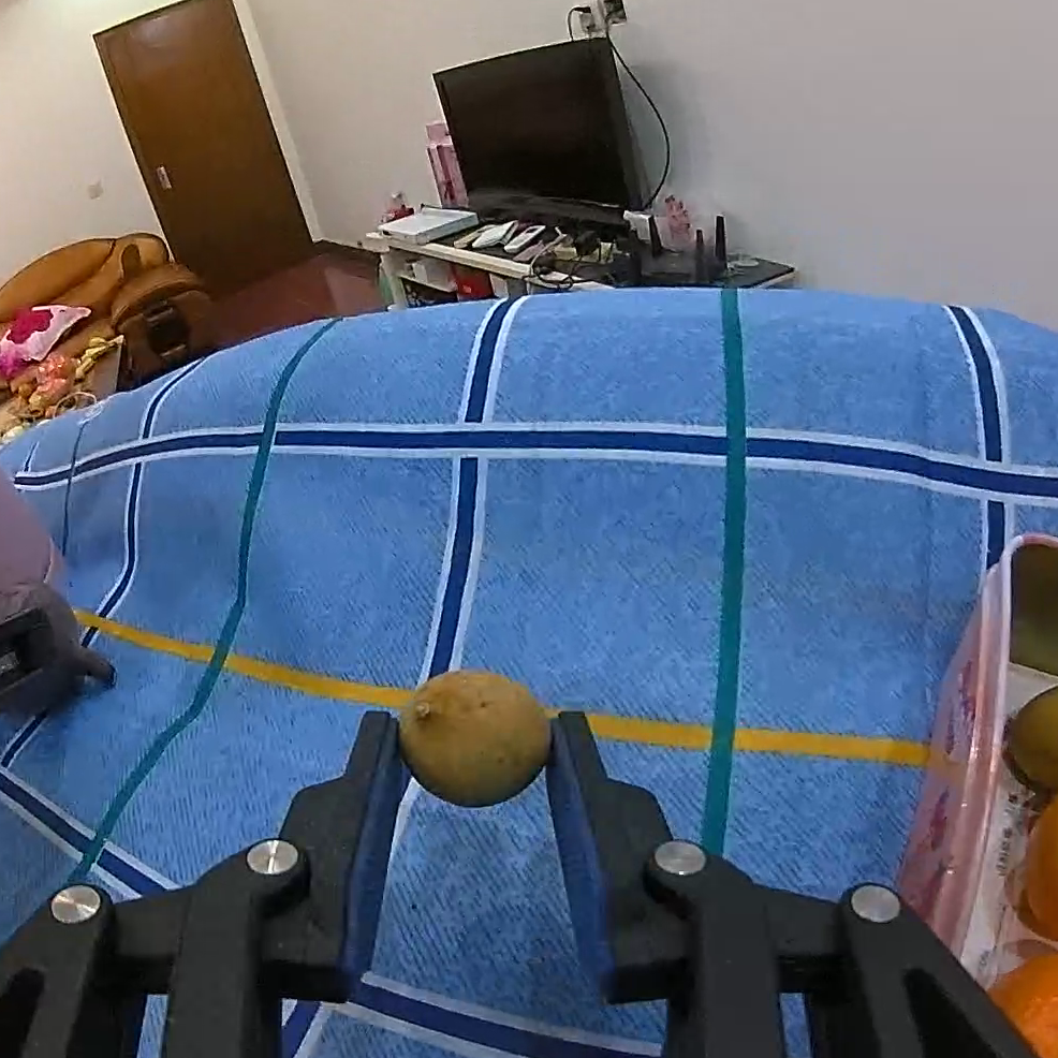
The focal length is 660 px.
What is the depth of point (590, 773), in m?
0.097
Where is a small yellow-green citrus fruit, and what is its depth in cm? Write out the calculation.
Location: (478, 738)
Edge pixels: (398, 739), (550, 739)
Apparent size = 550 - 398 = 152 px
Real size ≈ 2.6 cm
Distance = focal length · real size / apparent size = 660 · 2.6 / 152 = 11.3 cm
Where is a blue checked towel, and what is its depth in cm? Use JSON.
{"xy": [622, 554], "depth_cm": 17.7}
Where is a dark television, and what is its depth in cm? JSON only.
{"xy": [537, 125], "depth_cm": 144.9}
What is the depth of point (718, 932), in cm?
6.0
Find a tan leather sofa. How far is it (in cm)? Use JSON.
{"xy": [86, 296], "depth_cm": 289.3}
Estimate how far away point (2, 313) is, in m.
2.788
